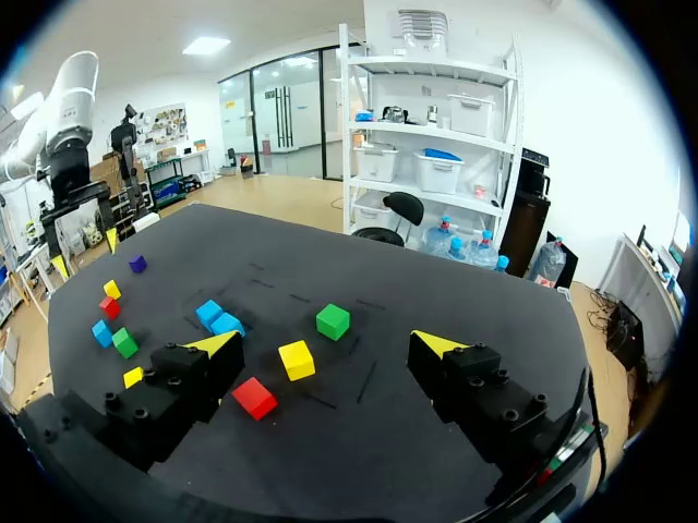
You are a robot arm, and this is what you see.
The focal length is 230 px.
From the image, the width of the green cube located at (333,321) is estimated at 4.4 cm.
